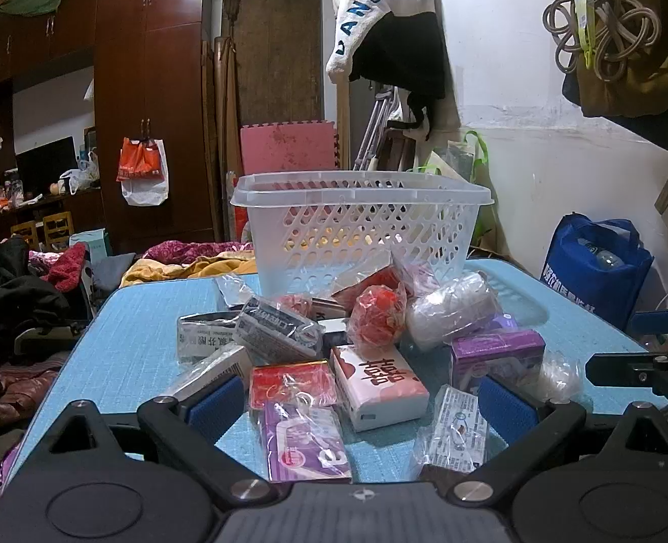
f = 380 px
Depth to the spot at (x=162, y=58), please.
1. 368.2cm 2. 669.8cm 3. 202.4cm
3. 202.4cm
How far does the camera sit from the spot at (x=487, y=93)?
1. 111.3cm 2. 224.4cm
1. 111.3cm
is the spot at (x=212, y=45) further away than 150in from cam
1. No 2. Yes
1. No
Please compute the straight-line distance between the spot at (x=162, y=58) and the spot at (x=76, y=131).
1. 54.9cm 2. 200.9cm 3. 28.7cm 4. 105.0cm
4. 105.0cm
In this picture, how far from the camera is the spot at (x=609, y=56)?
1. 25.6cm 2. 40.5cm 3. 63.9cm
2. 40.5cm
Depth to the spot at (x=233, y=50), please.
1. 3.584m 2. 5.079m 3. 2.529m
3. 2.529m
